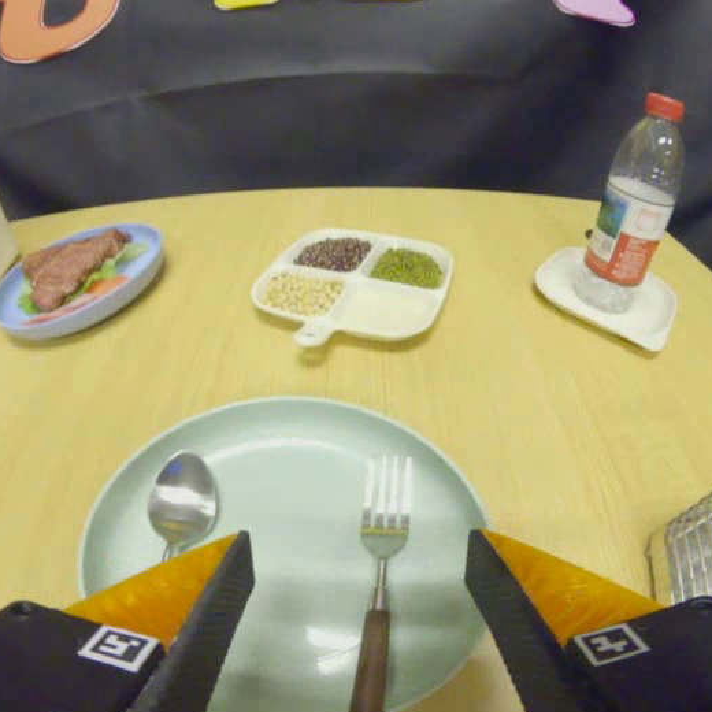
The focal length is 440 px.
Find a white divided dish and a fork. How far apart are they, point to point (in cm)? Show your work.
White divided dish: pixel (385, 308), depth ~ 36.3 cm
Fork: pixel (385, 527), depth ~ 21.1 cm
Difference across the image ~ 14.4 cm
Depth difference = 36.3 - 21.1 = 15.2 cm
Straight-line distance = sqrt(difference across the image**2 + depth difference**2) = sqrt(14.4**2 + 15.2**2) = 20.9 cm
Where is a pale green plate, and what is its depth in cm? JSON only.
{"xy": [286, 445], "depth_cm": 25.3}
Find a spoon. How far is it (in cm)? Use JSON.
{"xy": [184, 493], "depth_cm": 21.5}
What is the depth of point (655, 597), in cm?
16.1
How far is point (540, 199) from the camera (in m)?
0.628
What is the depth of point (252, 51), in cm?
54.8
